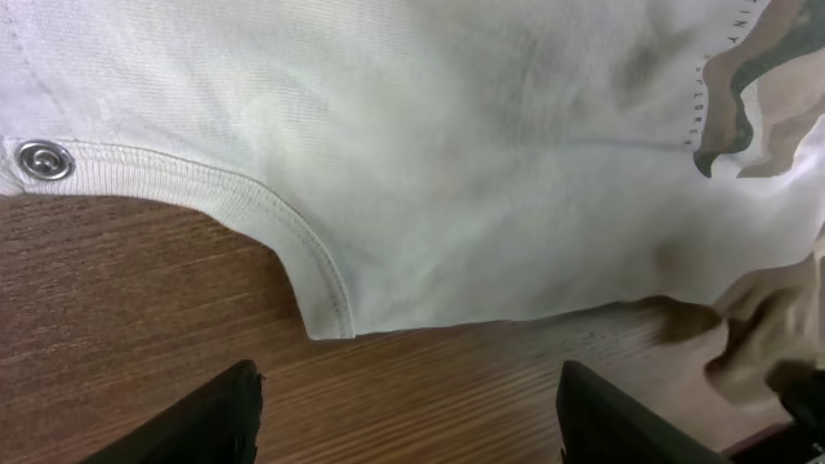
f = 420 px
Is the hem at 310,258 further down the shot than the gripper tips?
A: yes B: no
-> B
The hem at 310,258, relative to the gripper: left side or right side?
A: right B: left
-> B
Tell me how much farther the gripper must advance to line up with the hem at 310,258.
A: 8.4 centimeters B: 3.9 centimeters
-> B
